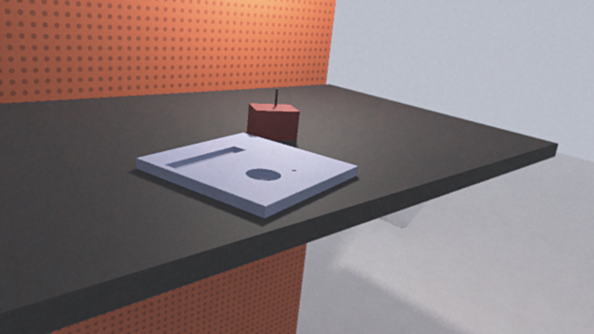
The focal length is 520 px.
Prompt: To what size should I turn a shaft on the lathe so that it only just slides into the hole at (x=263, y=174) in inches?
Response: 1.8 inches.

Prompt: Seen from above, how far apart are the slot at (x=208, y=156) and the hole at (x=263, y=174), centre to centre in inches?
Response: 3.6 inches.

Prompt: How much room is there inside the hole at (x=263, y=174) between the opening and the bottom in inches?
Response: 0.4 inches.

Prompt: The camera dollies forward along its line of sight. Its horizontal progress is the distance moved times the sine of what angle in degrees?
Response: 72 deg.

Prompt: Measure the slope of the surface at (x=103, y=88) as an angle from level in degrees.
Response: 90 deg.

